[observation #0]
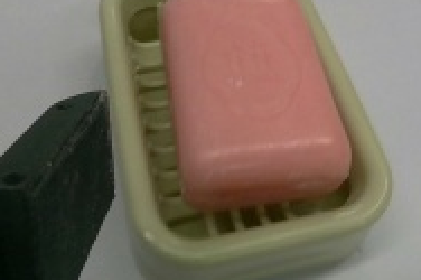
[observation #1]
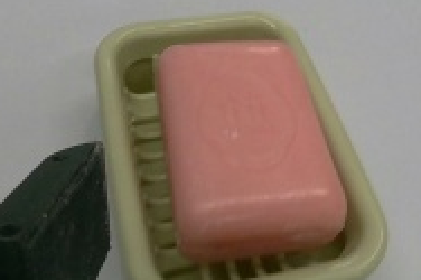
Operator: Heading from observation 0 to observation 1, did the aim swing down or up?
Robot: up
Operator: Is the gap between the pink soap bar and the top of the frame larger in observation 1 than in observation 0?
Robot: yes
